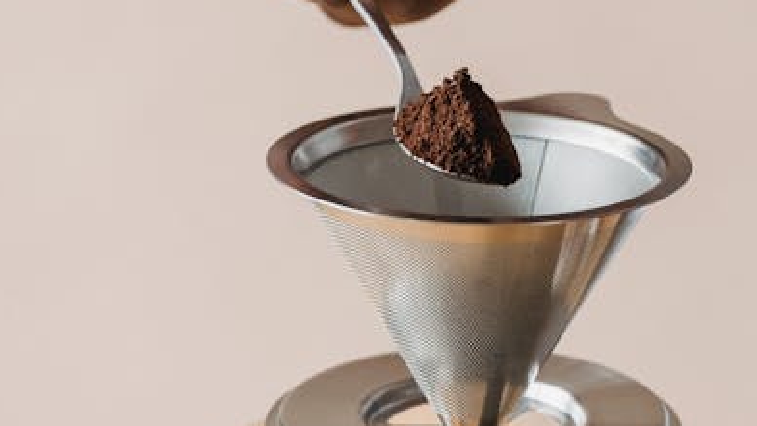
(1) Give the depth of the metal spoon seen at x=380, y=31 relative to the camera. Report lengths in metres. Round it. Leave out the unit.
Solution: 1.07
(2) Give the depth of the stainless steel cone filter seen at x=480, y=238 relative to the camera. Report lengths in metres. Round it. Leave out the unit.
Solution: 0.95
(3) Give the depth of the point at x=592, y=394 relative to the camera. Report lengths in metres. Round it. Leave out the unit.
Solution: 1.03
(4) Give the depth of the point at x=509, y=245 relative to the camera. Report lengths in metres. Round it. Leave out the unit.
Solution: 0.95
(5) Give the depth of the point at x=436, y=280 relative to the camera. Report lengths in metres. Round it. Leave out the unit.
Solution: 0.96
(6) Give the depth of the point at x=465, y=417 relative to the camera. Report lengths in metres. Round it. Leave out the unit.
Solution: 1.00
